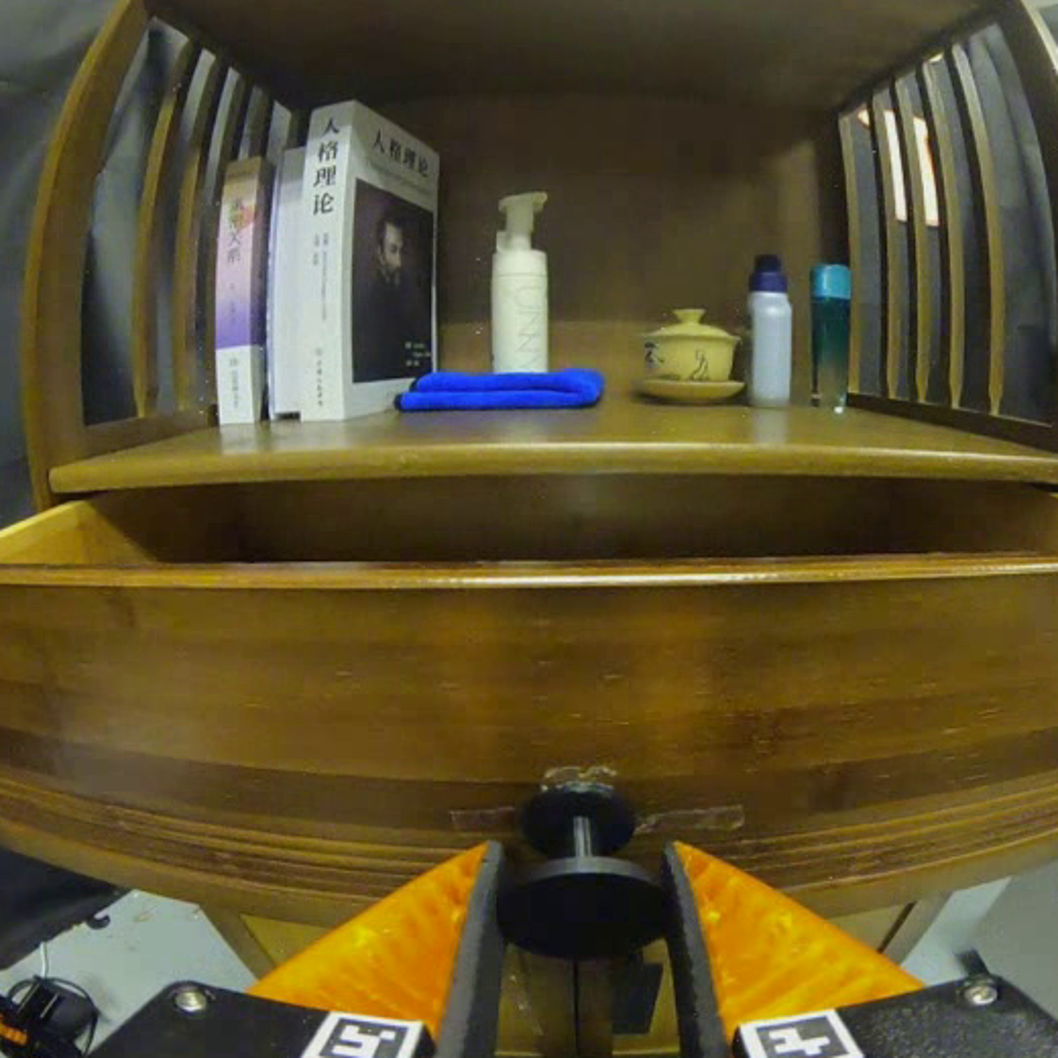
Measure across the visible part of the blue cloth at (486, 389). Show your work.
True size ≈ 13.4 cm
Opposite edges: (407, 391), (603, 388)
Size in the image = sqrt((603 - 407)^2 + (391 - 388)^2) = 196 px
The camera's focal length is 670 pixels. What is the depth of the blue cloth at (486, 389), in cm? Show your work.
Distance = focal length * true size / size in the image = 670 * 13.4 / 196 = 45.8 cm
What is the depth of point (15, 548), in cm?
20.7
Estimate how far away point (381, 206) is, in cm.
39.4
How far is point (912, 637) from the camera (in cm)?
13.9
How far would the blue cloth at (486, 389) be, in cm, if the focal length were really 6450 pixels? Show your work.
Distance = focal length * true size / size in the image = 6450 * 13.4 / 196 = 441.0 cm
